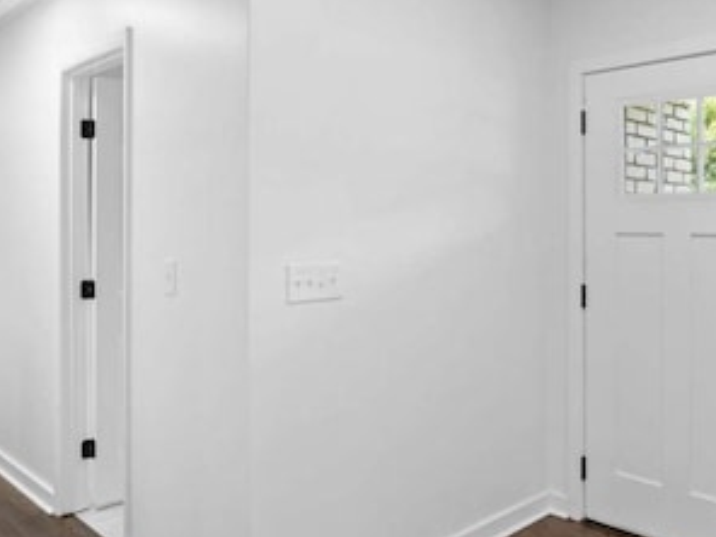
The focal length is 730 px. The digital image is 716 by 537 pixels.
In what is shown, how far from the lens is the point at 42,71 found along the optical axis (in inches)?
152

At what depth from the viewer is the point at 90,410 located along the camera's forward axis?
376 centimetres

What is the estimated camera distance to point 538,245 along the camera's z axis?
3360 millimetres

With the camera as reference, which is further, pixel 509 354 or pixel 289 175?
pixel 509 354

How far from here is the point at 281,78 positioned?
7.95 feet

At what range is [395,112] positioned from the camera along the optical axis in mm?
2754

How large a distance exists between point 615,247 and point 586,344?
0.48 m

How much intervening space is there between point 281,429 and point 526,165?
5.34ft

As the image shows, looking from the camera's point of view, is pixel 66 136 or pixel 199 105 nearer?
pixel 199 105

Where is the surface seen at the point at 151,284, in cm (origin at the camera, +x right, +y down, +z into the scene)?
(-75, 5, 295)

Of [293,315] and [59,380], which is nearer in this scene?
[293,315]

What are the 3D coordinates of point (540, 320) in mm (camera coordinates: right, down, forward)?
(878, 246, 3394)

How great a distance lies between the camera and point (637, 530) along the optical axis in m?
3.09

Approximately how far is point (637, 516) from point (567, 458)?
415 millimetres

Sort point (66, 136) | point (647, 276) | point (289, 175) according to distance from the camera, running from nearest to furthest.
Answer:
point (289, 175)
point (647, 276)
point (66, 136)

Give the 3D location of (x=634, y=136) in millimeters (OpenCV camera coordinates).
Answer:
(1206, -575, 2987)

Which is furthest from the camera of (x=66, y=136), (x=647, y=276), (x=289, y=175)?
(x=66, y=136)

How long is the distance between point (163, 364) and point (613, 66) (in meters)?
2.21

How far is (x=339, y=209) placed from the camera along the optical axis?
103 inches

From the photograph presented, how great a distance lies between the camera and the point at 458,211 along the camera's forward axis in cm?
300

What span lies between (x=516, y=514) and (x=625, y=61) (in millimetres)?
2083

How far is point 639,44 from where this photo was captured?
2940 mm

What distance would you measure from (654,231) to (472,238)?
2.55ft
